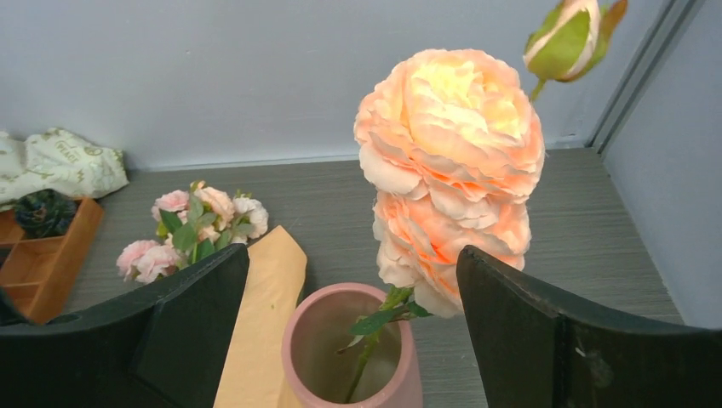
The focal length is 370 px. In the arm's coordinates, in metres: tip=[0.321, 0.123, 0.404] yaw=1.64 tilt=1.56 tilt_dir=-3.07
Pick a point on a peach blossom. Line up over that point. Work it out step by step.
Peach blossom: at (447, 127)
Where the gripper would land: below the image
Gap right in the image ≈ 0.041 m
Gap up in the image ≈ 0.028 m
Image right, in the arm's axes = (cos(yaw), sin(yaw)) = (cos(1.64), sin(1.64)) = (-0.069, 0.998)
Image up, in the arm's axes = (-sin(yaw), cos(yaw)) = (-0.998, -0.069)
Move = gap right × image right + gap up × image up = 0.041 × (-0.069, 0.998) + 0.028 × (-0.998, -0.069) = (-0.031, 0.039) m
New position = tip + move = (0.321, 0.123) + (-0.031, 0.039) = (0.290, 0.162) m
Distance to move = √((-0.031)² + 0.039²) = 0.050 m
Lined up to begin with (within 0.02 m)? 0.050 ≥ 0.02, so no
